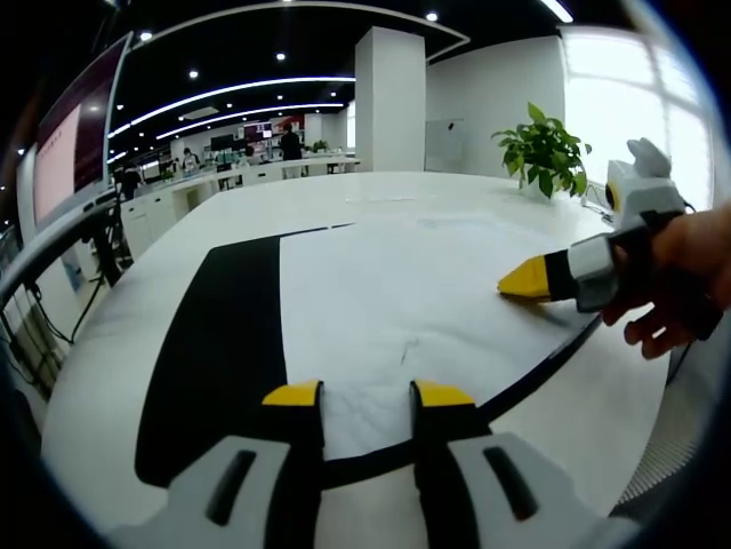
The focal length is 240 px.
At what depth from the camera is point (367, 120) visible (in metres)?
2.502

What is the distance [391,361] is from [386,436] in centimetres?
4.8

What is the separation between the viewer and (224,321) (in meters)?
0.168

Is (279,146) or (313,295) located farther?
(279,146)

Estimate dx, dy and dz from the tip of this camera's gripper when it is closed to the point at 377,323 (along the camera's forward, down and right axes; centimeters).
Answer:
(5.1, -2.4, 0.3)

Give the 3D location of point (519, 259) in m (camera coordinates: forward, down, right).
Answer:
(0.238, -0.017, 0.174)

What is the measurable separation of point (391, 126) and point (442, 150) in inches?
40.12

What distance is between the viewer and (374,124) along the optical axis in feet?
7.860

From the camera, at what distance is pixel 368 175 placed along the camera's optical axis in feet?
3.062

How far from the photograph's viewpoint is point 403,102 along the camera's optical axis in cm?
236.3

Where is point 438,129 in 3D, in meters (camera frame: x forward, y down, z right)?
(3.009, -2.139, 1.039)

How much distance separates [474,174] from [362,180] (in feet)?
8.669

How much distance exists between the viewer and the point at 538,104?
5.252ft

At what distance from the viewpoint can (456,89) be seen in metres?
2.608

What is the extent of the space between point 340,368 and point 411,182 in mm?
755

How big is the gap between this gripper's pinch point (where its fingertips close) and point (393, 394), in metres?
0.011

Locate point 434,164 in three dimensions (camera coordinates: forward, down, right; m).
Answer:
(3.420, -1.730, 1.049)

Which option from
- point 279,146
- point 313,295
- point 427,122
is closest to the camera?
point 313,295

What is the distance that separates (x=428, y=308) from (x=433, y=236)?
148 mm

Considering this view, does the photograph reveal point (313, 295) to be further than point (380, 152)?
No

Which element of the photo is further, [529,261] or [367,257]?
[367,257]

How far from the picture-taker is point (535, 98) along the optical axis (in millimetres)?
1605

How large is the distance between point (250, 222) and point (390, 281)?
1.056 feet

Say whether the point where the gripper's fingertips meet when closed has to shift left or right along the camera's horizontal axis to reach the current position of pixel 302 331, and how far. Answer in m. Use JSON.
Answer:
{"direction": "left", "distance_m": 0.050}

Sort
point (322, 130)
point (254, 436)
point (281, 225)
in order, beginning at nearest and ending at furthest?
1. point (254, 436)
2. point (281, 225)
3. point (322, 130)

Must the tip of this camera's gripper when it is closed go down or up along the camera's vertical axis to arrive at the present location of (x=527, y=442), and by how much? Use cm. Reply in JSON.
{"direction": "down", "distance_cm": 2.9}

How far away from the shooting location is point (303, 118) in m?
5.678
